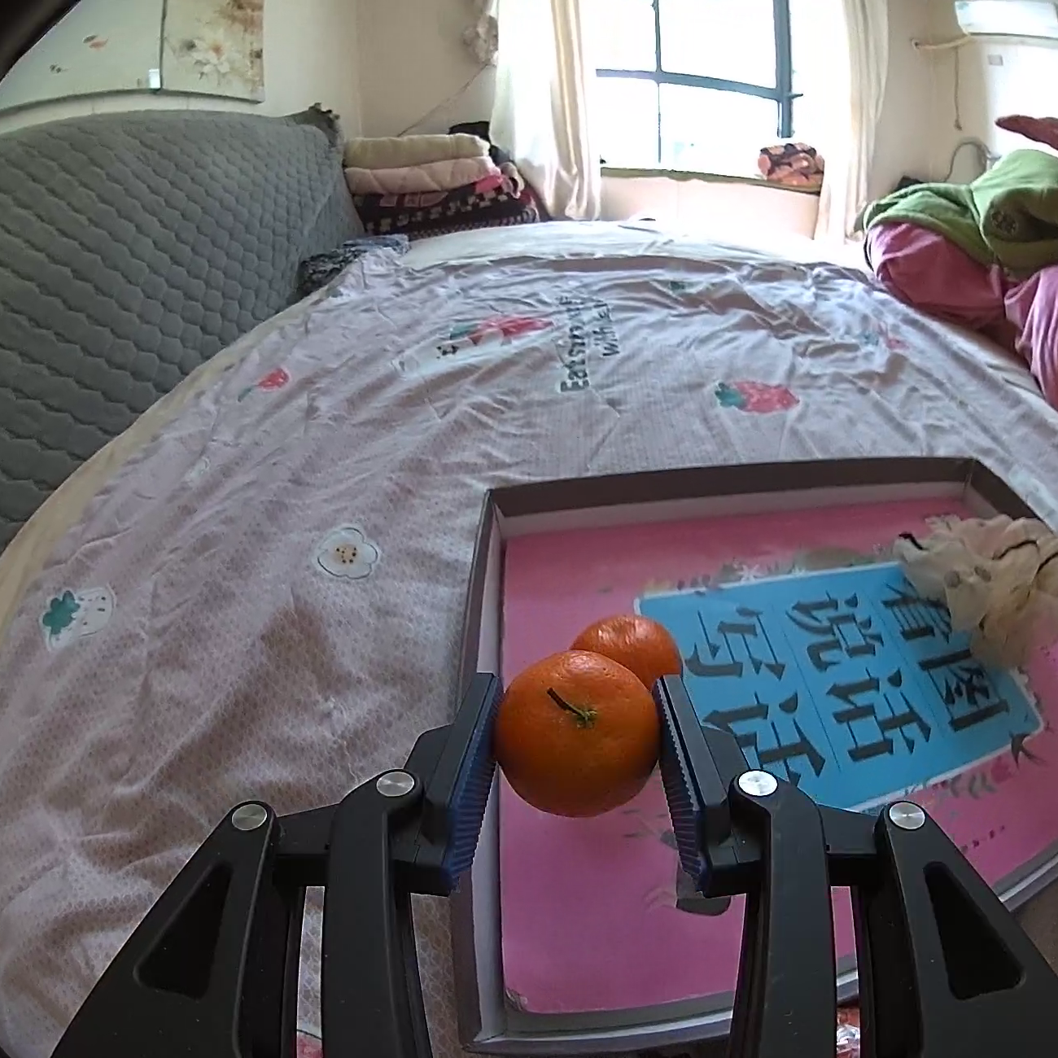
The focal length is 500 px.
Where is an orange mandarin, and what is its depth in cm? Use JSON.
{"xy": [579, 736], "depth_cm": 9.5}
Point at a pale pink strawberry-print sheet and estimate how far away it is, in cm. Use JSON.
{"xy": [264, 570], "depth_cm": 22.3}
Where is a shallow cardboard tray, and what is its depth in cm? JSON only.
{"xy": [479, 570], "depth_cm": 20.1}
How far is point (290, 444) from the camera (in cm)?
32.0
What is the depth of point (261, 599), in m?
0.207
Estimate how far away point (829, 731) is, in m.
0.159
